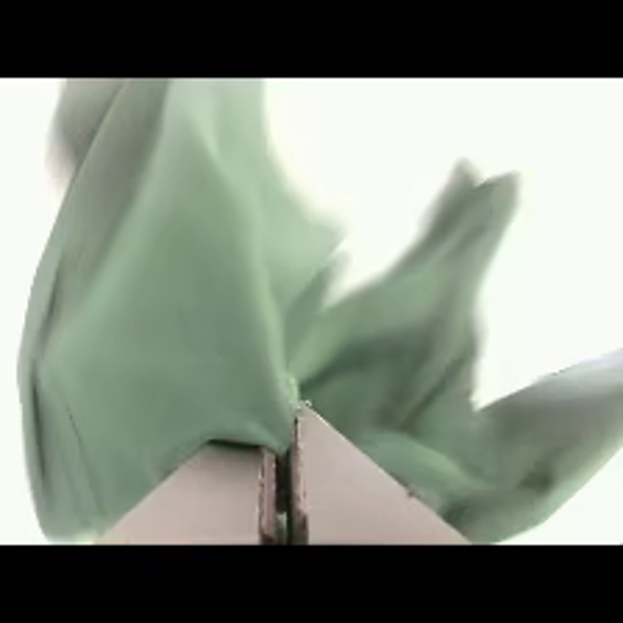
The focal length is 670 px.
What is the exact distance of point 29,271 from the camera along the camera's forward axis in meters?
0.264

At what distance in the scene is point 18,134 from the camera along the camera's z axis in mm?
248

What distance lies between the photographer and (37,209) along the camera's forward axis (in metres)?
0.260

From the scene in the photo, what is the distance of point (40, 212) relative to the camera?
261 millimetres

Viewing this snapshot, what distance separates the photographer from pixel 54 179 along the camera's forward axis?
261mm
